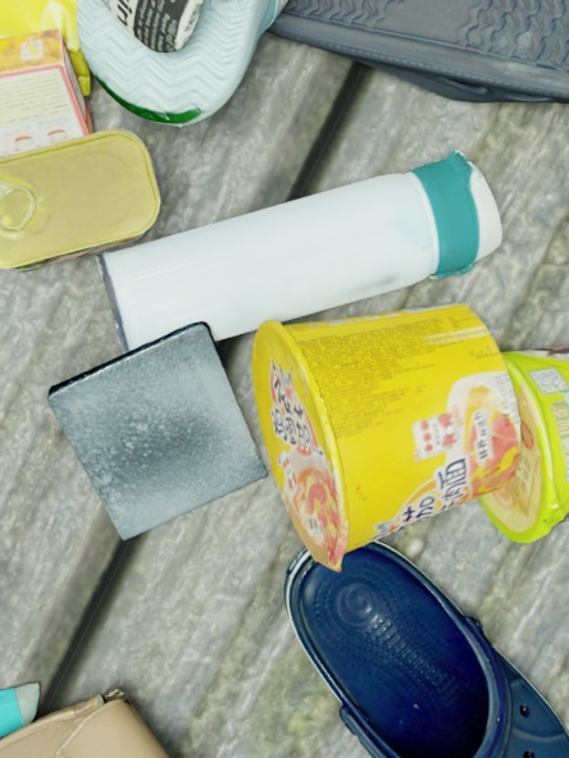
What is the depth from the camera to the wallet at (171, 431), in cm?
67.1
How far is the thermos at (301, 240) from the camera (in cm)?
66.8
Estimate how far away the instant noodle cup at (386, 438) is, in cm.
64.8
